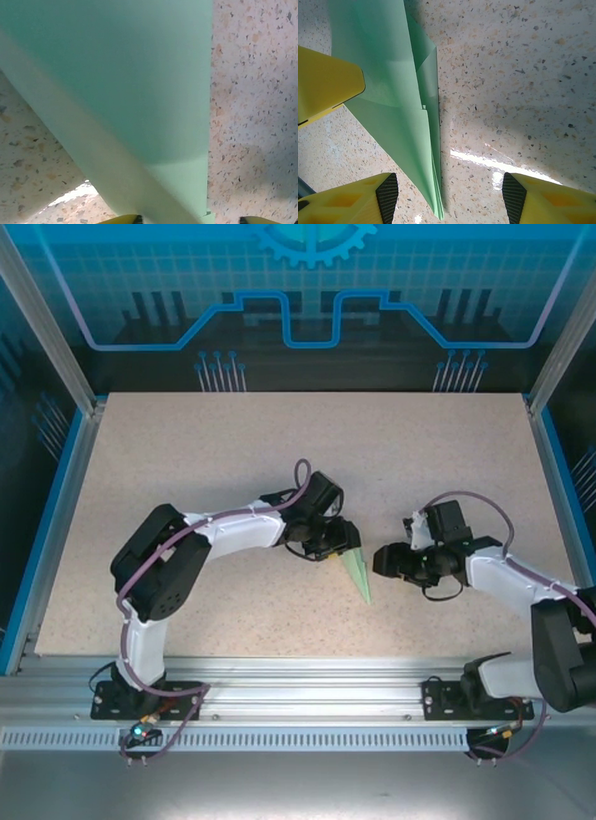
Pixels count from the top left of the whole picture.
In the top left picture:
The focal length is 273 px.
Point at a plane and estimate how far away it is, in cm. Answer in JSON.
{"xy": [125, 79], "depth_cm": 9.6}
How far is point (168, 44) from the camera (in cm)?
10.4
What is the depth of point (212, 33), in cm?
11.9
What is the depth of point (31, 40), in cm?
7.7
